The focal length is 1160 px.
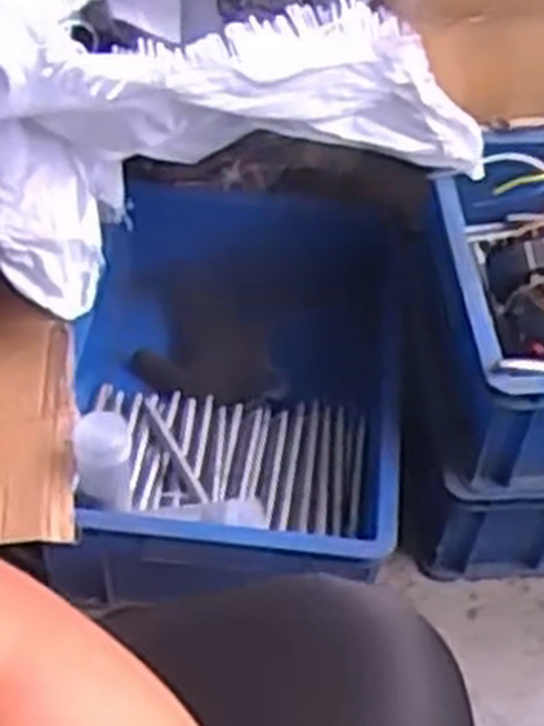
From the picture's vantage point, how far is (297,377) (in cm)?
114.7

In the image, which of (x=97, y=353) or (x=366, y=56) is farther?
(x=97, y=353)

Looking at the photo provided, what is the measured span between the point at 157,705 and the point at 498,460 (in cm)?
54.1

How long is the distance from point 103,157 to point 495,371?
14.70 inches

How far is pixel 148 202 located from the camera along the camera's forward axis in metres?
1.17

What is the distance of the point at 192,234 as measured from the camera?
3.847ft

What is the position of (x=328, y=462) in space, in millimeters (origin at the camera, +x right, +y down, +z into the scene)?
(52, 90, 1065)

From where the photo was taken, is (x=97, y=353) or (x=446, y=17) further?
(x=97, y=353)

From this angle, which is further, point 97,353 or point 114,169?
point 97,353

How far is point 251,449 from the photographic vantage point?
1.07 m

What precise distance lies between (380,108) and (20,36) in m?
0.29

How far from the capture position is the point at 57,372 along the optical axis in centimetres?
101.0

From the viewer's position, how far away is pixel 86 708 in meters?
0.41

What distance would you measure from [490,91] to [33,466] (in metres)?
0.51

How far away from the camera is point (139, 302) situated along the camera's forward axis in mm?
1191

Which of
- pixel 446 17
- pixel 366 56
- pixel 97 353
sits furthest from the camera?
pixel 97 353

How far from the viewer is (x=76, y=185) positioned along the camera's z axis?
0.95 meters

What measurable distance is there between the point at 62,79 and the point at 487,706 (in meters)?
0.62

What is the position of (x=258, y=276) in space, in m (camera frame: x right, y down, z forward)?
(-0.013, -0.089, 1.177)

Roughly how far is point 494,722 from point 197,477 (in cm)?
32.8

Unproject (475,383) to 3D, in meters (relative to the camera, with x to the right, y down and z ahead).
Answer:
(0.158, 0.016, 0.891)

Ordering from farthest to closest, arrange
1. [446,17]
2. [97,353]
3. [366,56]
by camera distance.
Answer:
[97,353], [446,17], [366,56]

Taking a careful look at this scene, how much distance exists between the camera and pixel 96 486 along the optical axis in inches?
36.15
